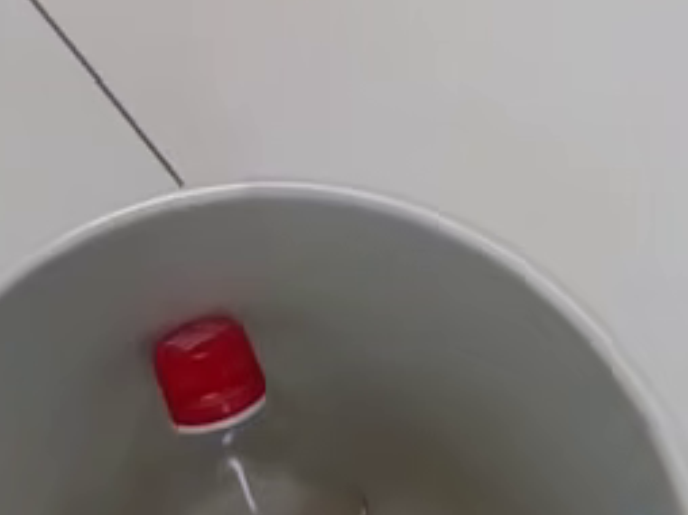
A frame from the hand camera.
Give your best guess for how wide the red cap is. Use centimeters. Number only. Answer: 3.0
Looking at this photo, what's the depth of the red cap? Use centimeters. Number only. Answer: 31.7
